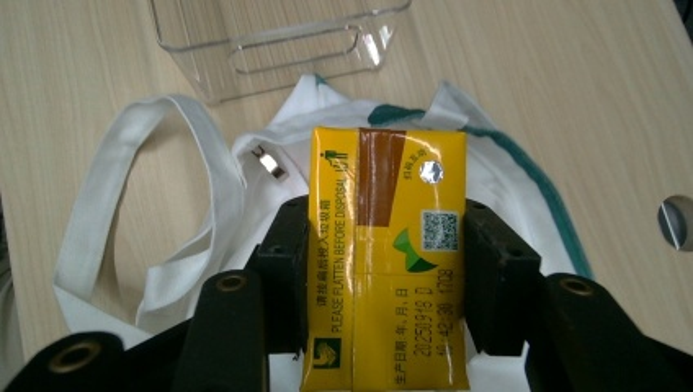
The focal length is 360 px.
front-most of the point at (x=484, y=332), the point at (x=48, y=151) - the point at (x=484, y=332)
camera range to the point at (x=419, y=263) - 0.071 m
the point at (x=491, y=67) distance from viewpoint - 0.312 m
